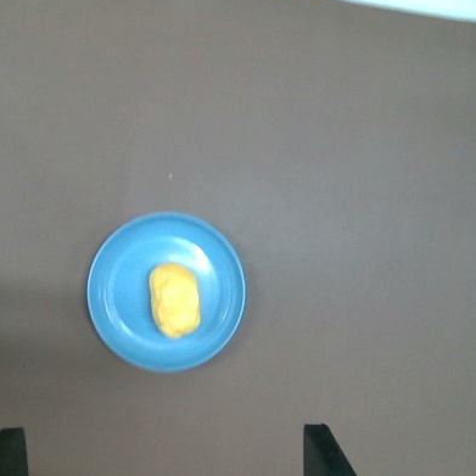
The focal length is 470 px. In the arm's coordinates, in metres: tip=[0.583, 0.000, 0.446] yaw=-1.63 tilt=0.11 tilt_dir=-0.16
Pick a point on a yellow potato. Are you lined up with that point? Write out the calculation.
Yellow potato: pixel (173, 284)
Going straight down, the gripper lands at: (181, 311)
Error right in the picture ≈ -0.008 m
Error up in the picture ≈ 0.032 m
Picture right, in the arm's axes = (cos(yaw), sin(yaw)) = (cos(-1.63), sin(-1.63)) = (-0.059, -0.998)
Picture up, in the arm's axes = (-sin(yaw), cos(yaw)) = (0.998, -0.059)
Move = error right · picture right + error up · picture up = -0.008 · (-0.059, -0.998) + 0.032 · (0.998, -0.059) = (0.032, 0.006) m
Goal = tip + move = (0.583, 0.000) + (0.032, 0.006) = (0.615, 0.006) m
Length of the move = √(0.032² + 0.006²) = 0.033 m
Lined up (within 0.02 m)? 0.033 ≥ 0.02, so no
